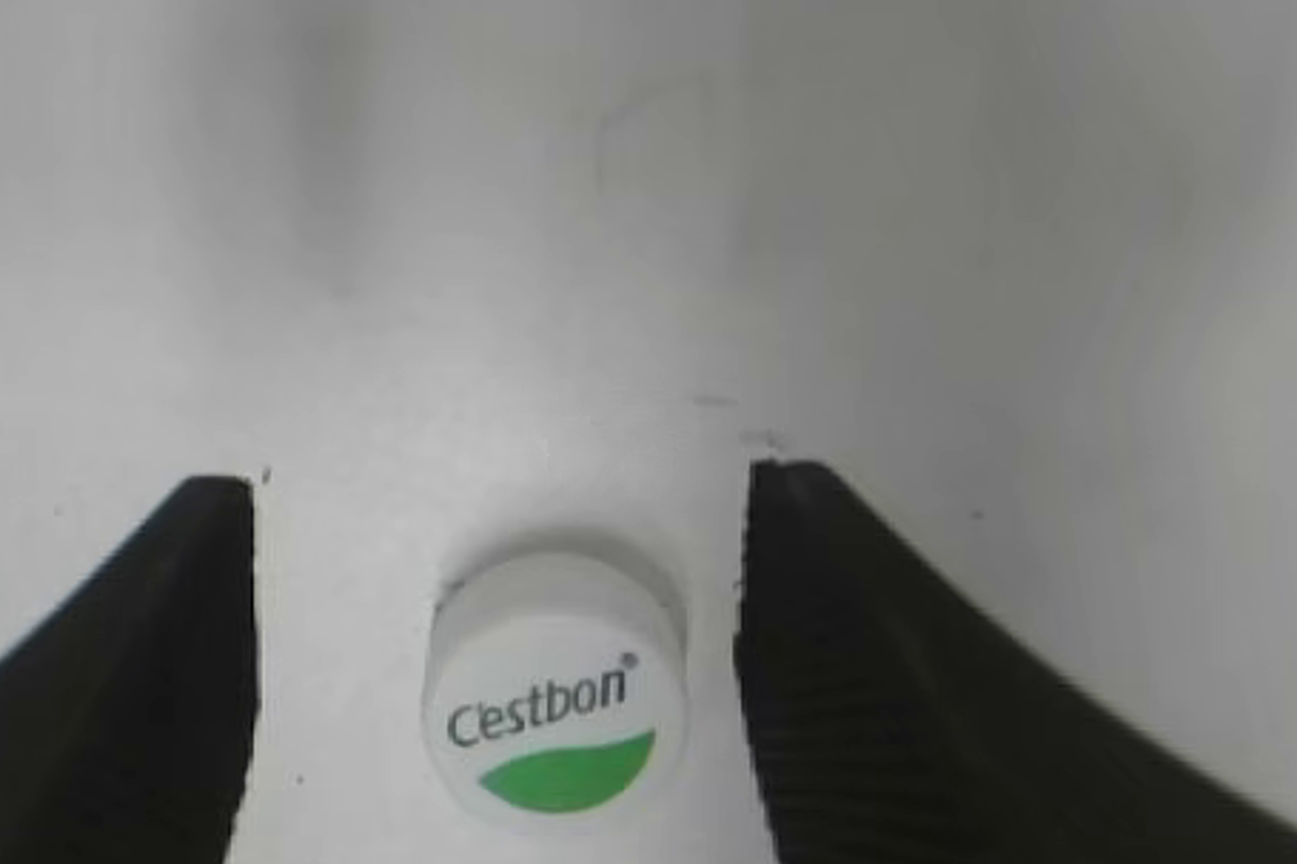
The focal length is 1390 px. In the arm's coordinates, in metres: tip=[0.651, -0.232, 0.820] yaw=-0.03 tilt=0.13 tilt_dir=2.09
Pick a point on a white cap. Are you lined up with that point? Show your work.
White cap: pixel (557, 691)
Spot straight below the gripper: (518, 419)
Offset right in the image ≈ 0.005 m
Offset up in the image ≈ -0.029 m
Image right, in the arm's axes = (cos(yaw), sin(yaw)) = (cos(-0.03), sin(-0.03)) = (1.000, -0.030)
Image up, in the arm's axes = (-sin(yaw), cos(yaw)) = (0.030, 1.000)
Move = offset right · image right + offset up · image up = 0.005 · (1.000, -0.030) + (-0.029) · (0.030, 1.000) = (0.004, -0.029) m
New position = tip + move = (0.651, -0.232) + (0.004, -0.029) = (0.655, -0.261) m
Distance to move = √(0.004² + (-0.029)²) = 0.029 m
Lined up (within 0.02 m)? 0.029 ≥ 0.02, so no
